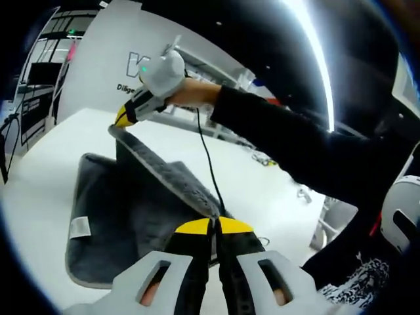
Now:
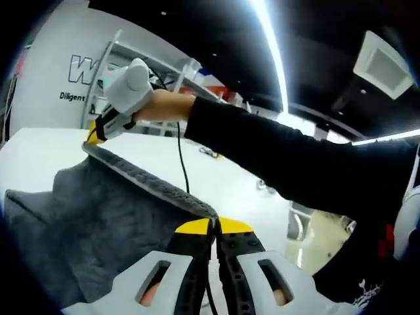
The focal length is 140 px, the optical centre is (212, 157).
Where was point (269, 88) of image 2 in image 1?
[318, 105]
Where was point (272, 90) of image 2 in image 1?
[321, 108]
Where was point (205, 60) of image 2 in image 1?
[258, 71]
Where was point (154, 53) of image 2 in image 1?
[212, 60]
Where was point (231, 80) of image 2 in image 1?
[283, 93]
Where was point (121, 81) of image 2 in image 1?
moved
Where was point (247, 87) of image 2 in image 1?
[298, 102]
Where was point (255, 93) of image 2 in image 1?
[305, 109]
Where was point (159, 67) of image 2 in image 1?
[216, 74]
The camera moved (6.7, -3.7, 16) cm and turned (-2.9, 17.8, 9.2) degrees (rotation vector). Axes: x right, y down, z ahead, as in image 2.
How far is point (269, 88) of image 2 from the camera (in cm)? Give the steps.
In image 1: (318, 105)
Lens distortion: too large to triangulate
Depth by eye ≈ 387.1 cm
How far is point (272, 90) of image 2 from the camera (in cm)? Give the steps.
In image 1: (321, 108)
Lens distortion: too large to triangulate
Depth by eye ≈ 396.6 cm
